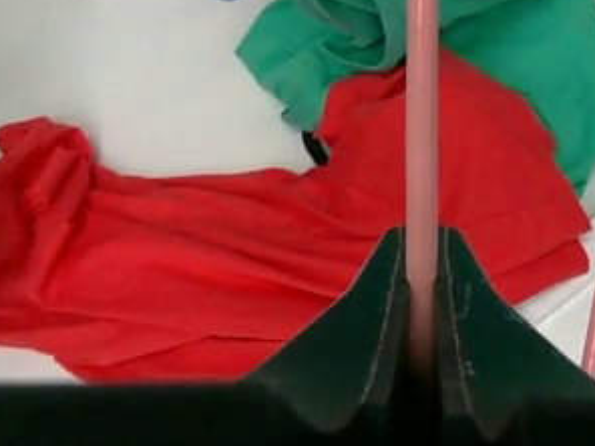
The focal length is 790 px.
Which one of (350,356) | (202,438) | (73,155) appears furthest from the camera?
(73,155)

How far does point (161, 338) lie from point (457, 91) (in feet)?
0.841

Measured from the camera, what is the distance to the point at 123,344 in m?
0.562

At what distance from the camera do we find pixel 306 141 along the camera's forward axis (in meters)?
0.596

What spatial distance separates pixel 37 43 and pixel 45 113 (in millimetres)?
73

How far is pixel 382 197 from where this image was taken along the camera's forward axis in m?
0.504

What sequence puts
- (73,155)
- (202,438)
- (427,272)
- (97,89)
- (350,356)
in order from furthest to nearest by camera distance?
1. (97,89)
2. (73,155)
3. (427,272)
4. (350,356)
5. (202,438)

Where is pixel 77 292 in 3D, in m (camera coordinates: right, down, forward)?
(-0.150, 0.047, 0.585)

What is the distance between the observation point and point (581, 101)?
0.517 metres

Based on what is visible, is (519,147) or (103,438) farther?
(519,147)

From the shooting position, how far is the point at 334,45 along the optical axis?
545 millimetres

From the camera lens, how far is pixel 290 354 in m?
0.091

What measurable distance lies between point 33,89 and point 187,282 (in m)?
0.254

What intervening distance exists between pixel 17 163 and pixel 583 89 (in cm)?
41.8

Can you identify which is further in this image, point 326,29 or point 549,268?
point 326,29

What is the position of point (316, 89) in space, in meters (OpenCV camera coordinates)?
(0.014, -0.094, 0.551)

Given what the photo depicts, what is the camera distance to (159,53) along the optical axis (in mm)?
669

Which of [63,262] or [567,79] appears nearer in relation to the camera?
[567,79]

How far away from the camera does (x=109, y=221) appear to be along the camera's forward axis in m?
0.596

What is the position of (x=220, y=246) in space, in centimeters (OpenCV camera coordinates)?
(-5.0, 1.5, 55.2)

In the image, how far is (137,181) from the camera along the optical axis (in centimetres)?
61.8

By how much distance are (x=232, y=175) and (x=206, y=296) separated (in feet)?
0.334

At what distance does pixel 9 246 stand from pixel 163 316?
0.128 metres
